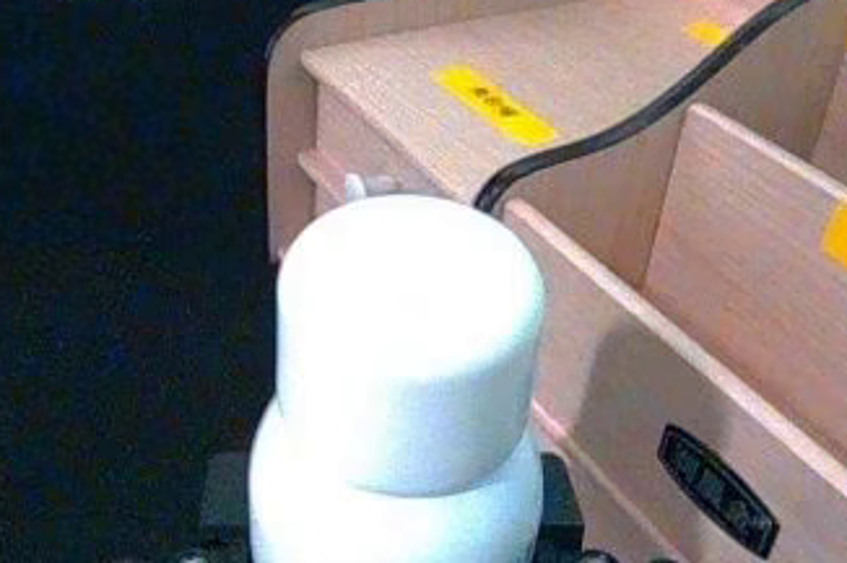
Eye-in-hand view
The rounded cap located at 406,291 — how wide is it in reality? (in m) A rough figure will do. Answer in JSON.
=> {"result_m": 0.03}
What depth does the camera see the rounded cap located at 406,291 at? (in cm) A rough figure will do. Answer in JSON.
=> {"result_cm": 12}
